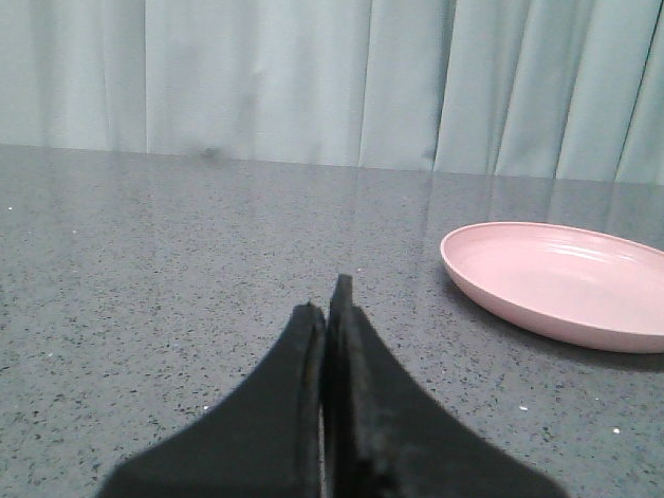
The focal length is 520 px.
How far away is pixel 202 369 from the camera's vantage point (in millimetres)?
289

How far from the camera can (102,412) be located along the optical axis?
0.826ft

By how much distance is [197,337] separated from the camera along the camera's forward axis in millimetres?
318

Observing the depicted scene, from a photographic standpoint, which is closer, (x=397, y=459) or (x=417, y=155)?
(x=397, y=459)

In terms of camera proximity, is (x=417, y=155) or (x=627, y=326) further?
(x=417, y=155)

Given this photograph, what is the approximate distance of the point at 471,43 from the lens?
0.72 meters

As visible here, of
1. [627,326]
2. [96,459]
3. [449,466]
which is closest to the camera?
[449,466]

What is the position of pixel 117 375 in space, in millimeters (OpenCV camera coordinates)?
(-113, 67, 279)

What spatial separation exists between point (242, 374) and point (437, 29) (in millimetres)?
609

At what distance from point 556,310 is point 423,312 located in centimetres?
9.8

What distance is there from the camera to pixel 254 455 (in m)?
0.06

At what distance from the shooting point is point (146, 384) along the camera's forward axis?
274 mm

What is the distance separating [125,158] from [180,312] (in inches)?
19.45

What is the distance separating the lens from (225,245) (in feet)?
1.51

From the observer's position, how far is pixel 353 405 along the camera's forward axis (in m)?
0.08

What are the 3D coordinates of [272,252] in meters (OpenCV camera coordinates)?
(-0.052, 0.003, 0.454)

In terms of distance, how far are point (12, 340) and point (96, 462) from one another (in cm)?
12.3

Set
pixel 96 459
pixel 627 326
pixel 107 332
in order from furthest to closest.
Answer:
pixel 627 326
pixel 107 332
pixel 96 459

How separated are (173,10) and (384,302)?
21.85 inches

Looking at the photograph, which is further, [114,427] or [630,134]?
[630,134]

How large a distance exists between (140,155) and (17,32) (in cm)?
22.7

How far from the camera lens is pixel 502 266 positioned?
1.459ft

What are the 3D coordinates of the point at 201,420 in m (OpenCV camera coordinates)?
(-0.018, 0.023, 0.072)
